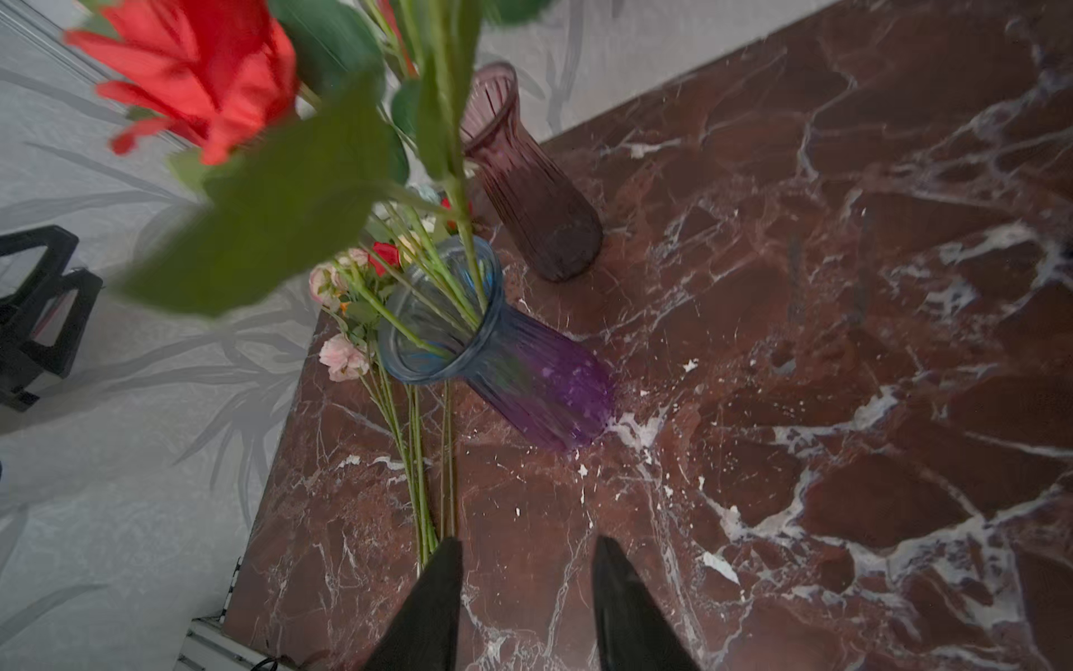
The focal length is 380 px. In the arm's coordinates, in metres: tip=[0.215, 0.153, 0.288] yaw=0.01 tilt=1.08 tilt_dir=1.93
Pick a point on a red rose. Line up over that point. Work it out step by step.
Red rose: at (203, 57)
Where the gripper would land: (706, 558)
Gap right in the image: about -0.082 m
Gap up in the image: about 0.153 m
Image right, in the arm's axes = (cos(yaw), sin(yaw)) = (cos(0.01), sin(0.01)) = (1.000, 0.010)
Image up, in the arm's axes = (-sin(yaw), cos(yaw)) = (-0.010, 1.000)
Move = gap right * image right + gap up * image up = -0.082 * (1.000, 0.010) + 0.153 * (-0.010, 1.000) = (-0.084, 0.152) m
Target = tip + move = (0.215, 0.153) + (-0.084, 0.152) = (0.131, 0.305) m
Distance to move = sqrt((-0.084)^2 + 0.152^2) = 0.174 m
Already lined up (within 0.02 m)? 0.174 >= 0.02, so no
